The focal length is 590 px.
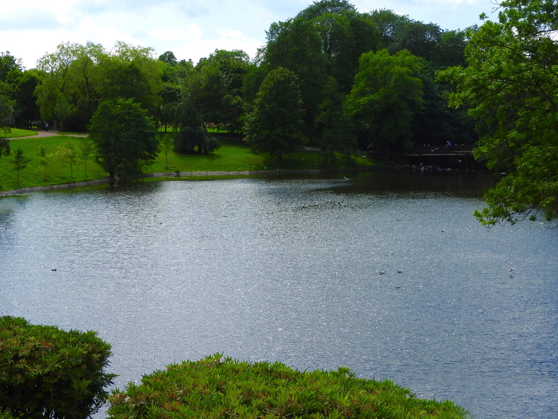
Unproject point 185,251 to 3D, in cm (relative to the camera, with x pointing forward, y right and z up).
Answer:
(2863, -449, -201)

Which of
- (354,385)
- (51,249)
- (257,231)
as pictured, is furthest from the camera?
(257,231)

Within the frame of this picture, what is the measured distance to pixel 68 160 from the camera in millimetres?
63989

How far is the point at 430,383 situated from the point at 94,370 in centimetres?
771

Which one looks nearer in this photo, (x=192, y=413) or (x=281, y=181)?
(x=192, y=413)

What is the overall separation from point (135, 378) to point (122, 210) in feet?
98.5

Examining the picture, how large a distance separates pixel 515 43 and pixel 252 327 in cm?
1114

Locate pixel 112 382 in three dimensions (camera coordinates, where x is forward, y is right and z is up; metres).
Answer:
(11.56, -3.19, -3.31)

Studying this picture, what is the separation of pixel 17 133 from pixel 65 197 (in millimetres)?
31575

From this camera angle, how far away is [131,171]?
68.1 m

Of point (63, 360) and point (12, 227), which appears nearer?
point (63, 360)

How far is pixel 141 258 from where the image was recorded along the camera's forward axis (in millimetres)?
26962

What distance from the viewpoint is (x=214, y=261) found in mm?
26230

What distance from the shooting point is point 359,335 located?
16.8 meters

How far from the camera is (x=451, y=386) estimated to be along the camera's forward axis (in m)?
13.5

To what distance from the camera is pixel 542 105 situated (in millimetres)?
16192

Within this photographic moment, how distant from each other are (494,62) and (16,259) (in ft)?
69.9

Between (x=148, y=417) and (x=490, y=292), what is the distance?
1692 centimetres

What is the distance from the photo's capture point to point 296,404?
672 centimetres

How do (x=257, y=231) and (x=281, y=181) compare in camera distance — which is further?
(x=281, y=181)

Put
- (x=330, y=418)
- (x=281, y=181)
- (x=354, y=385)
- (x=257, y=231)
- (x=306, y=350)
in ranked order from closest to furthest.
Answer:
(x=330, y=418), (x=354, y=385), (x=306, y=350), (x=257, y=231), (x=281, y=181)

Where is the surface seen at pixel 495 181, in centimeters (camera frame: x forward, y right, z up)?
(6703, 2486, 318)

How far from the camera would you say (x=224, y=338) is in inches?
651
